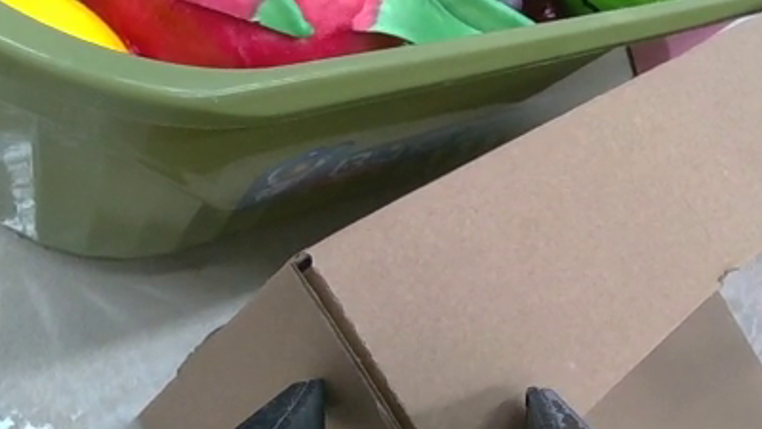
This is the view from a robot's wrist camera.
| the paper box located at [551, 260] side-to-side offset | 2.8 cm to the right |
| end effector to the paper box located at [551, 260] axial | 3.1 cm |
